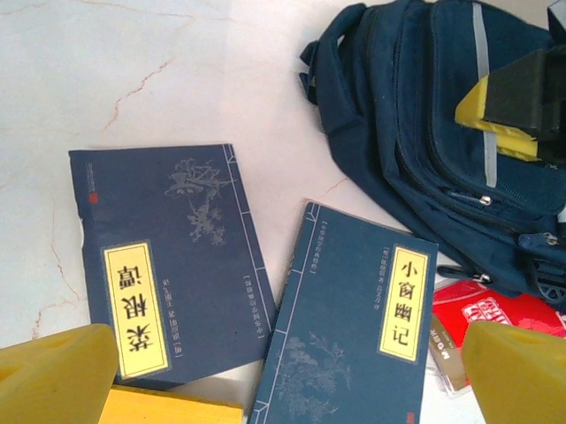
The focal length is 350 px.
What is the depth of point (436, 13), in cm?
32.0
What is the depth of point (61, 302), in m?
0.247
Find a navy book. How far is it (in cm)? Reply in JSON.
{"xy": [347, 359], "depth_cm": 26.9}
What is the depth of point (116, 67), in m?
0.328
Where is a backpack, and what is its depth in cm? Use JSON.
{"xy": [393, 66], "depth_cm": 31.5}
